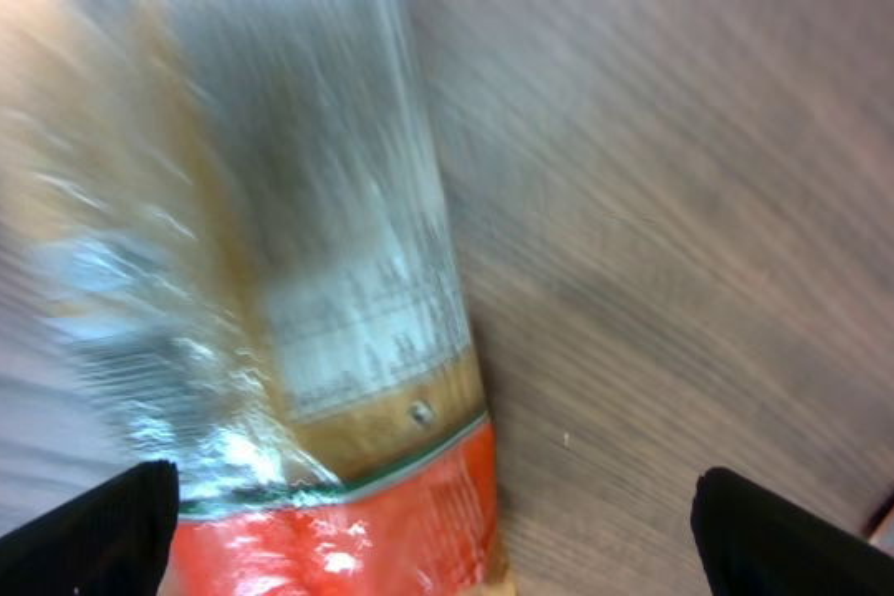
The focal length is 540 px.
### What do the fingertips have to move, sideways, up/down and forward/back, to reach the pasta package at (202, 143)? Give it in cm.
5.4 cm left, 5.2 cm up and 5.3 cm forward to get there.

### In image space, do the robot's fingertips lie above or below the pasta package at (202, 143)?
In the image, the robot's fingertips are below the pasta package at (202, 143).

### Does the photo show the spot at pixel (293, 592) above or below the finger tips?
In the photo, the spot at pixel (293, 592) is below the finger tips.

